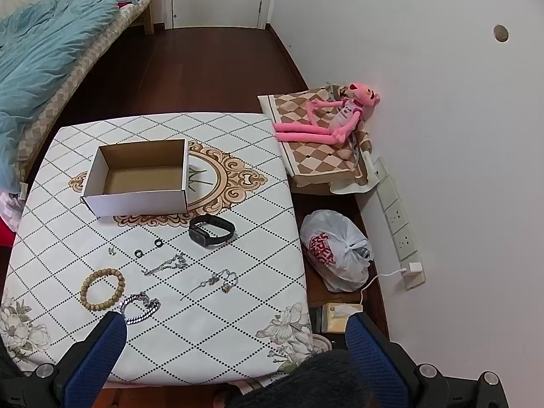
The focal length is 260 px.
Input: Which way should a wrist camera swing, left or right, to re-center its view from the pink plush toy to the black watch?
Output: left
Input: In 'the black watch is ___ the camera than the pink plush toy', which phrase, farther from or closer to, would make the sentence right?
Output: closer to
Input: For an arm entering from the right edge of the camera's view, which of the pink plush toy or the black watch is first in line?
Output: the pink plush toy
Input: Adding atmospheric haze in post, where far objects fade toward gray, which of the black watch or the pink plush toy would fade more toward gray?
Output: the pink plush toy
